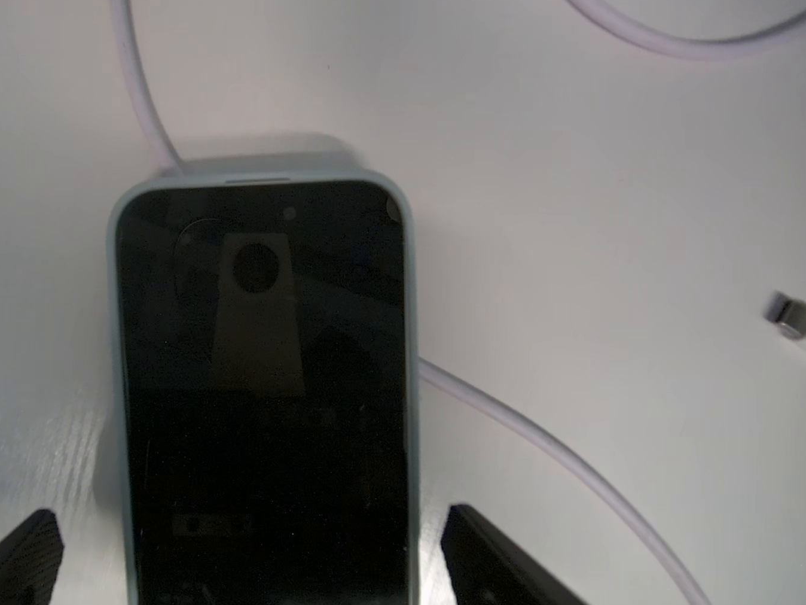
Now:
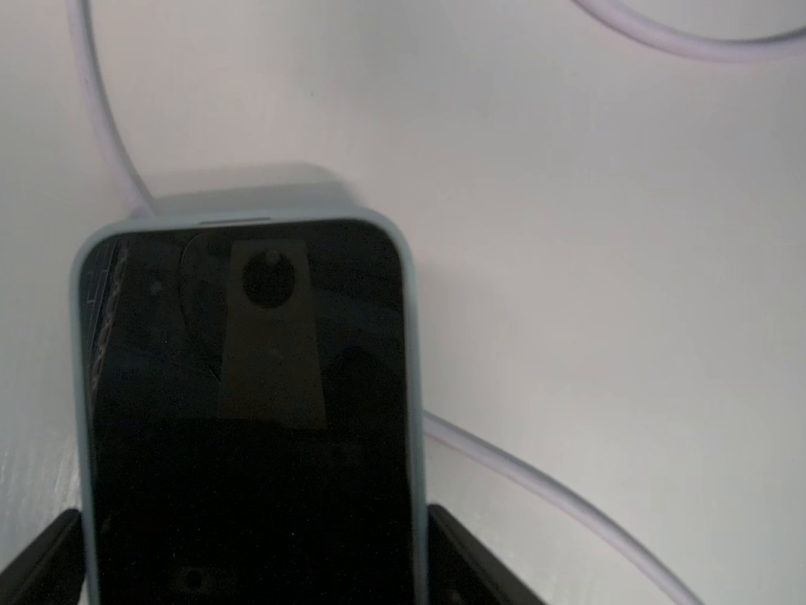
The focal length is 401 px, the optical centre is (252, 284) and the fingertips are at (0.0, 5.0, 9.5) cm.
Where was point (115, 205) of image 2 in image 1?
[145, 166]
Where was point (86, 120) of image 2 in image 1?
[120, 82]
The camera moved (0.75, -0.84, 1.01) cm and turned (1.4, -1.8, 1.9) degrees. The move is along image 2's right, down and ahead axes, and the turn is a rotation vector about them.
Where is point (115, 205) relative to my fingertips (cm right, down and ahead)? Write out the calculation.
Match in image 1: (145, 166)
Lens distortion: small
Without the rotation = (145, 166) rotated by (-1.4, 1.8, -1.9) degrees = (155, 181)
Shift in x = 155 - 115 = 40 px
Pixels from centre = 155 - 252 = -97 px
Depth = (focal length * move right - pixels from centre * move ahead) / shift = (401 * 0.75 - (-97) * 1.01) / 40 = (300.75 - (-97.97)) / 40 = 398.72 / 40 = 10.0 cm
Right of the camera: about -3.4 cm
Down from the camera: about -1.8 cm
Offset = (right, down, depth) - fingertips = (-3.4, -1.8, 10.0) - (0.0, 5.0, 9.5) = (-3.4, -6.8, 0.5) cm
Between the fingers? no
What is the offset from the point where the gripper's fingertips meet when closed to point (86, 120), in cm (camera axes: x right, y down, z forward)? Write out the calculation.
Match in image 1: (120, 82)
Lens distortion: small
Without the rotation = (120, 82) rotated by (-1.4, 1.8, -1.9) degrees = (129, 100)
Shift in x = 129 - 86 = 43 px
Pixels from centre = 129 - 252 = -123 px
Depth = (focal length * move right - pixels from centre * move ahead) / shift = (401 * 0.75 - (-123) * 1.01) / 43 = (300.75 - (-124.23)) / 43 = 424.98 / 43 = 9.9 cm
Right of the camera: about -4.1 cm
Down from the camera: about -3.8 cm
Offset = (right, down, depth) - fingertips = (-4.1, -3.8, 9.9) - (0.0, 5.0, 9.5) = (-4.1, -8.8, 0.4) cm
Between the fingers? no
